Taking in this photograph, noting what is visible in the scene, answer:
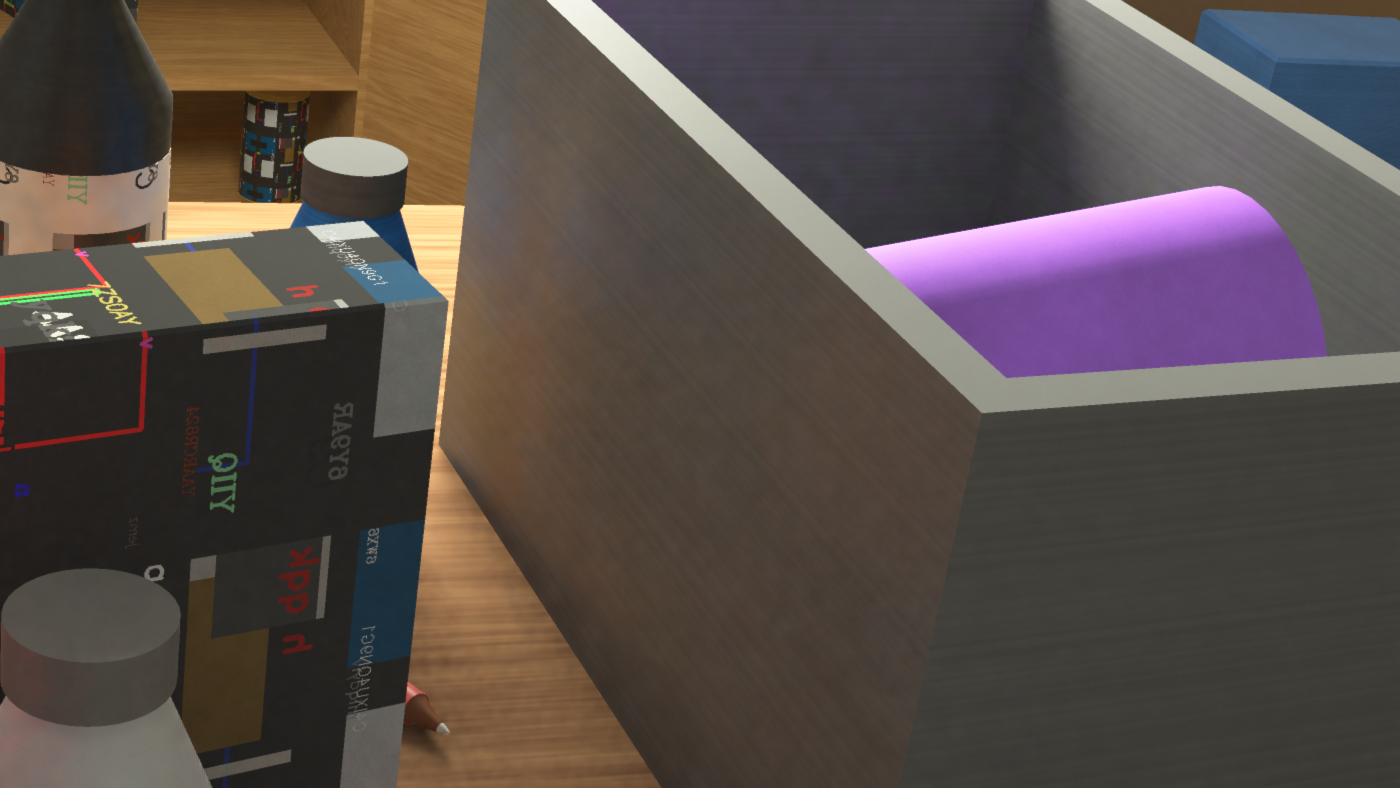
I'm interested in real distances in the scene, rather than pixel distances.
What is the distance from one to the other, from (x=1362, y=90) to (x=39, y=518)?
206.4 cm

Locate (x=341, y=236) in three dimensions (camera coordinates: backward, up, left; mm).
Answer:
(-479, 32, 72)

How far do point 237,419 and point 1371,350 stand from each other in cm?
33.6

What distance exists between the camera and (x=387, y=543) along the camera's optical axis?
0.48 meters

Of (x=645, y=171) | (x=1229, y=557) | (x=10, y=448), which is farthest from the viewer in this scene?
(x=645, y=171)

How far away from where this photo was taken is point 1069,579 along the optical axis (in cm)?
50.9

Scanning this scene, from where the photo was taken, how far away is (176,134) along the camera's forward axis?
2597 mm

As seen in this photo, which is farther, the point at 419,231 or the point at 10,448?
the point at 419,231

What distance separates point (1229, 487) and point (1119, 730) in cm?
6.3

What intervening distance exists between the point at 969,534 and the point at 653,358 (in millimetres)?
154

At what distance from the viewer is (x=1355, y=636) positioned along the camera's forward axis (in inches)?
21.87

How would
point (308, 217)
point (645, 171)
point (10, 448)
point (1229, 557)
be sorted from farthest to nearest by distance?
1. point (308, 217)
2. point (645, 171)
3. point (1229, 557)
4. point (10, 448)

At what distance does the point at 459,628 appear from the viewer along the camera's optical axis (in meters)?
0.69

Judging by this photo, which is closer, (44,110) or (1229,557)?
(1229,557)

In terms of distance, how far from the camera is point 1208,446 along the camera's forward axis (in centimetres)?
50.7

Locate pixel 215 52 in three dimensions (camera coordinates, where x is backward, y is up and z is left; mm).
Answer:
(-2370, 340, 483)

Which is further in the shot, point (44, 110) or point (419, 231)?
point (419, 231)

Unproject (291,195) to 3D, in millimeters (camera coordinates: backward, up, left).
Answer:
(-2457, 205, 422)

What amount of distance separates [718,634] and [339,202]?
0.17 meters

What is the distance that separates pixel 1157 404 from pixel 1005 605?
5.3 cm

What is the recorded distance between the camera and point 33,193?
711 mm

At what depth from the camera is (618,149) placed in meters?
0.64

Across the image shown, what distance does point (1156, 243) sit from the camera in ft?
1.92
